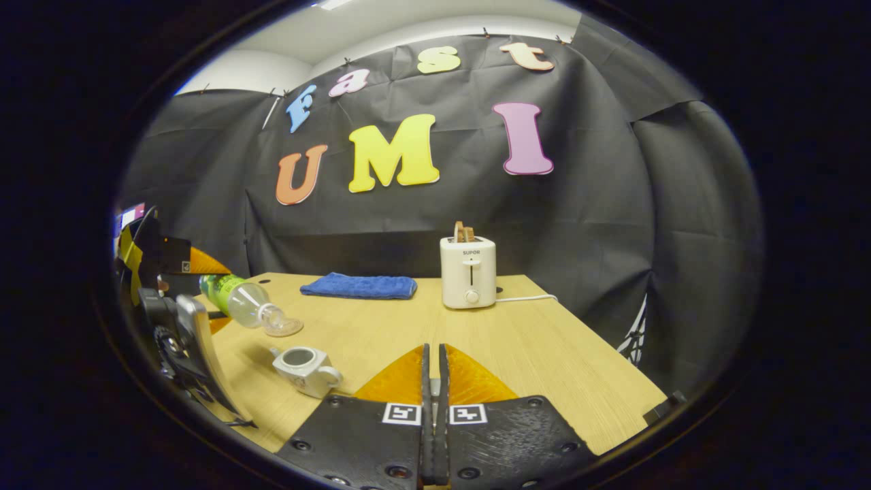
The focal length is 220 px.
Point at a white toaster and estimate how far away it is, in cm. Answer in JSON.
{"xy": [467, 256], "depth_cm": 44.8}
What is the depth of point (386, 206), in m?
0.713
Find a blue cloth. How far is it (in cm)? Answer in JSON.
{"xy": [337, 284], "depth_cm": 60.3}
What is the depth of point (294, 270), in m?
0.828
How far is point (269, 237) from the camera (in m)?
0.841
